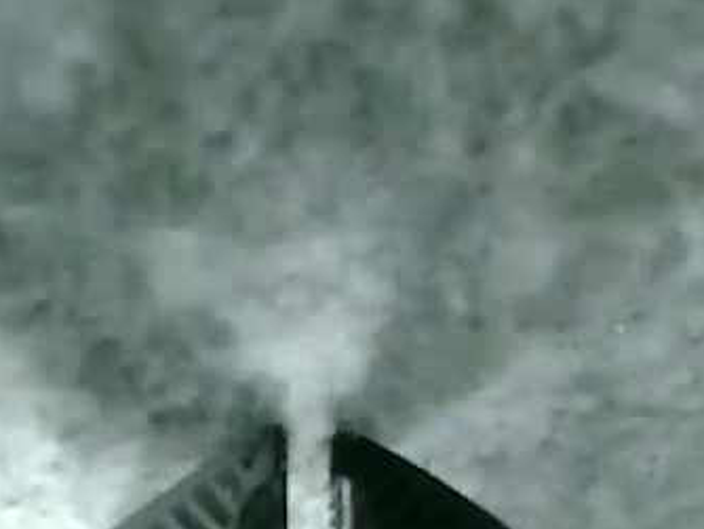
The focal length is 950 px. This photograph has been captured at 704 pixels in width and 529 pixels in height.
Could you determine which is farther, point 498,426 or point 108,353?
point 498,426

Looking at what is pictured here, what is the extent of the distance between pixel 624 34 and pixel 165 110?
0.044 meters

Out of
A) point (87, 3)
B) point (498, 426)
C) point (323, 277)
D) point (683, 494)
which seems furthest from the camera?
point (683, 494)

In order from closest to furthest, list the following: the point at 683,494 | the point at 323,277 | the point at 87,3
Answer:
1. the point at 87,3
2. the point at 323,277
3. the point at 683,494

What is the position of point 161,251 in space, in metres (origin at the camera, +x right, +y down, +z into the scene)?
(-0.020, -0.001, 0.102)

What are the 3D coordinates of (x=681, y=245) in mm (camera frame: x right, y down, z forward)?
(40, -2, 116)

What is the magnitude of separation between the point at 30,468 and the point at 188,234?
4.7 centimetres

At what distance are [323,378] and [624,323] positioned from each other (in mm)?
41

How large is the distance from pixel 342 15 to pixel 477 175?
1.01 inches

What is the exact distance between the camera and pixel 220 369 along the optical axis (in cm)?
11.9

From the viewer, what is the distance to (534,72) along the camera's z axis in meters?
0.093

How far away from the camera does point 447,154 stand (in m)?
0.099

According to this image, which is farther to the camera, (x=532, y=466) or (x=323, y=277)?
(x=532, y=466)

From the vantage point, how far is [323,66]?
89mm

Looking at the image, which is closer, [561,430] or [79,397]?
[79,397]

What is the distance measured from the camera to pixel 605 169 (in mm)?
105

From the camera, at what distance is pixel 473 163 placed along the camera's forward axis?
0.331 ft

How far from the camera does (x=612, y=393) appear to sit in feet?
0.454

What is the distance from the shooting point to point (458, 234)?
109 mm

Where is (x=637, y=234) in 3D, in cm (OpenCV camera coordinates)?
(3.4, -0.4, 11.4)

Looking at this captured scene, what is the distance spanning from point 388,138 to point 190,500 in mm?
49

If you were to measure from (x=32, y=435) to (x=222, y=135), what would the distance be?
5.3cm

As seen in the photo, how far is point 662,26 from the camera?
0.300 feet
